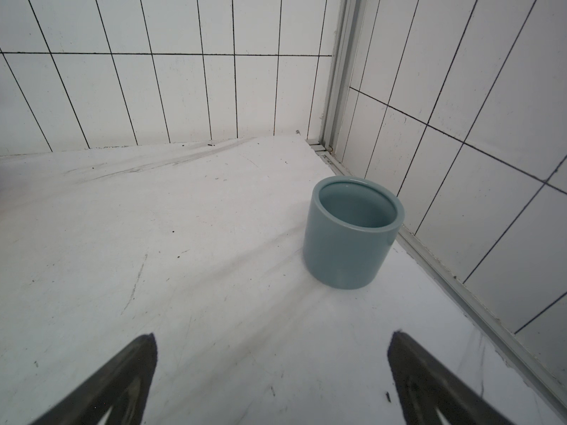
Distance from the fingertips to the teal cup: 11.3 centimetres.
